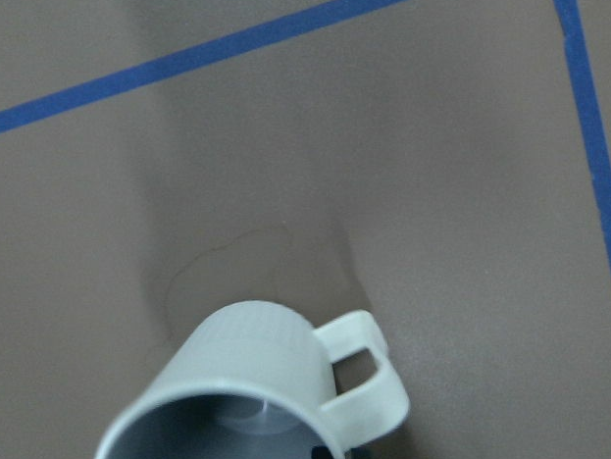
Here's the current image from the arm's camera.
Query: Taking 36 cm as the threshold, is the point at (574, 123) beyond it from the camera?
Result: no
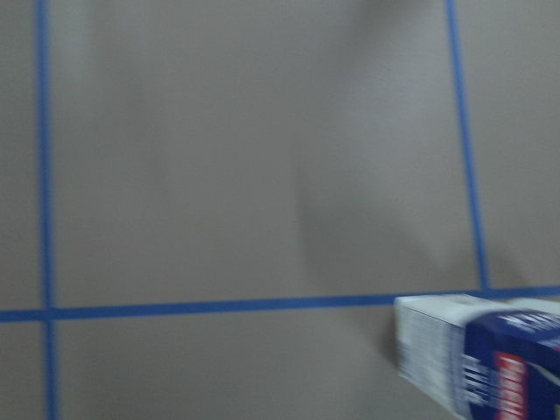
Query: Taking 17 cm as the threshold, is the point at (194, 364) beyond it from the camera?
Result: yes
